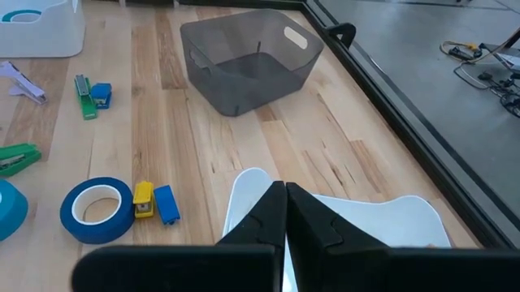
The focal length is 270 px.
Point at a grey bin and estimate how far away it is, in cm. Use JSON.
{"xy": [252, 52], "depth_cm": 50.8}
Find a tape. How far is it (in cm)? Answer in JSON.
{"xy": [96, 232], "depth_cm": 23.9}
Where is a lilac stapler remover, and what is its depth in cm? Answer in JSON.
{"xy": [24, 88], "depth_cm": 33.2}
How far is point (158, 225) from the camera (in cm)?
27.5
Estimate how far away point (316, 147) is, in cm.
38.7
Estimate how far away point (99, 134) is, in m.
0.33
